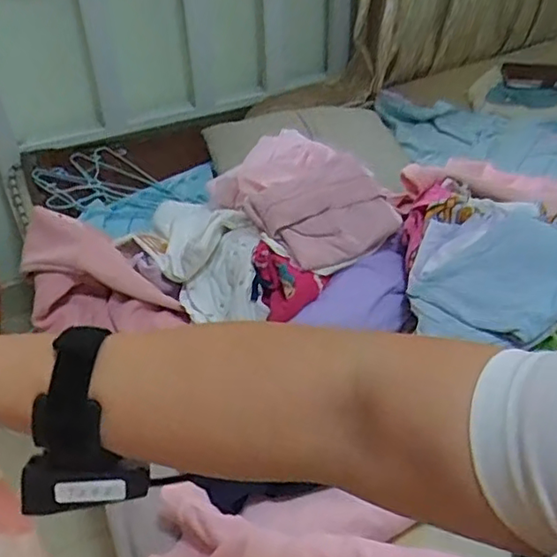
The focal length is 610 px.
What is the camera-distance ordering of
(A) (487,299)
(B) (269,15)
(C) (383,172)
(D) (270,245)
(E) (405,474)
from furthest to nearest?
1. (B) (269,15)
2. (C) (383,172)
3. (D) (270,245)
4. (A) (487,299)
5. (E) (405,474)

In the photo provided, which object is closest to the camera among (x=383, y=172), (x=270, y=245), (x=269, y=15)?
(x=270, y=245)

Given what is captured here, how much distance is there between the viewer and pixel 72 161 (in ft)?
4.505

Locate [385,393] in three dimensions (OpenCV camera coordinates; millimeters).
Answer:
(51, 55, 293)

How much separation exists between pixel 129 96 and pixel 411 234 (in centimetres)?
90.8

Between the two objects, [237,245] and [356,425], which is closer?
[356,425]

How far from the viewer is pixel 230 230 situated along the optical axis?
1.005 meters

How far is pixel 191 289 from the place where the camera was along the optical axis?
3.114 ft

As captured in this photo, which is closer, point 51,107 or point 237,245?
point 237,245

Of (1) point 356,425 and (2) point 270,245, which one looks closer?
(1) point 356,425

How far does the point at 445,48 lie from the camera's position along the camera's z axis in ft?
6.426

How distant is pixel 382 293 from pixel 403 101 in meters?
0.767

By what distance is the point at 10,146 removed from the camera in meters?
1.331

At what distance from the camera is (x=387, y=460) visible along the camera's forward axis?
29.0cm

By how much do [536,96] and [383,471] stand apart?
55.89 inches

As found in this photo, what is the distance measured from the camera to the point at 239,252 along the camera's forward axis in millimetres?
931

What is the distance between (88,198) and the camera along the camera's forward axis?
1.241m

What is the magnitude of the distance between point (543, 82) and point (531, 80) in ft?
0.087

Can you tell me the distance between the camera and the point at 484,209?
0.920m

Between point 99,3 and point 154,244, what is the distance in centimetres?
65.8

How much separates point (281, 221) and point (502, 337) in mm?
371

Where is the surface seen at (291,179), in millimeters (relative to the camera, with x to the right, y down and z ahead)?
(22, -162, 1003)

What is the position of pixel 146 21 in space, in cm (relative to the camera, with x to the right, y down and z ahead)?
(-28.5, -55.3, 132.3)
